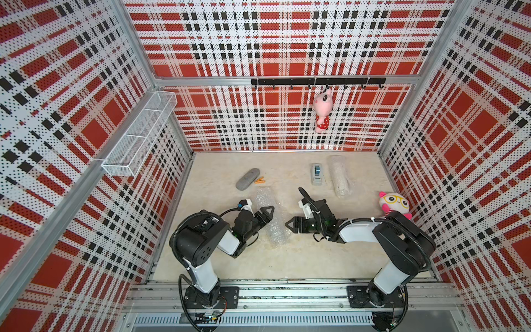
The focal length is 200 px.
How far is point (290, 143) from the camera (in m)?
1.272
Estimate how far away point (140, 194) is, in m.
0.842
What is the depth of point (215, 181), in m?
1.099
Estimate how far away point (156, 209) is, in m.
0.954
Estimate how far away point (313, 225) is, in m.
0.793
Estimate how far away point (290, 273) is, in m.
0.812
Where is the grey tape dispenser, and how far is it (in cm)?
(317, 169), 108.1 cm
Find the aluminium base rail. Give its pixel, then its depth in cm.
(160, 300), 75.8 cm
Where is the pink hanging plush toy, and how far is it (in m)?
(322, 106), 0.924 m
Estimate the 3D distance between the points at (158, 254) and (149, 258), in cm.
6.0
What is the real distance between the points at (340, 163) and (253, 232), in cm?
59.5
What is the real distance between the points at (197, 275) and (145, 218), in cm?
47.3
